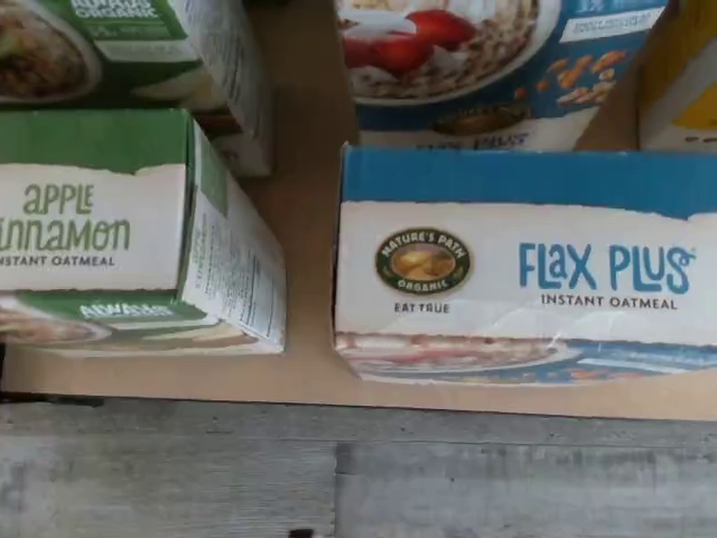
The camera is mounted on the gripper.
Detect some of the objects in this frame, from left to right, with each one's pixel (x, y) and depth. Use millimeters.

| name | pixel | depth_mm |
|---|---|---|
| green oatmeal box | [127, 232] | 215 |
| green oatmeal box | [202, 57] | 279 |
| brown cardboard sheet | [299, 39] | 444 |
| blue oatmeal box | [454, 74] | 290 |
| blue oatmeal box | [455, 267] | 206 |

